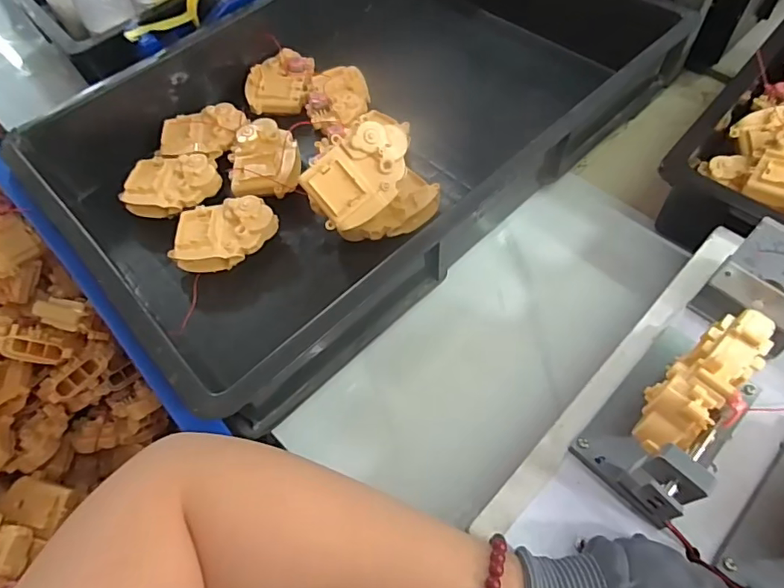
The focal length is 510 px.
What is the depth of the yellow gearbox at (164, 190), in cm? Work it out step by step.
Opposite edges: (122, 187), (222, 183)
Actual span ≈ 10.7 cm
Apparent span = √((222 − 122)² + (187 − 183)²) = 100 px
Depth = focal length × actual span / apparent span = 510 × 10.7 / 100 = 54.6 cm
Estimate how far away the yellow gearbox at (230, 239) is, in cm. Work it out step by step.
Opposite edges: (168, 253), (278, 223)
Actual span ≈ 11.3 cm
Apparent span = √((278 − 168)² + (253 − 223)²) = 114 px
Depth = focal length × actual span / apparent span = 510 × 11.3 / 114 = 50.6 cm
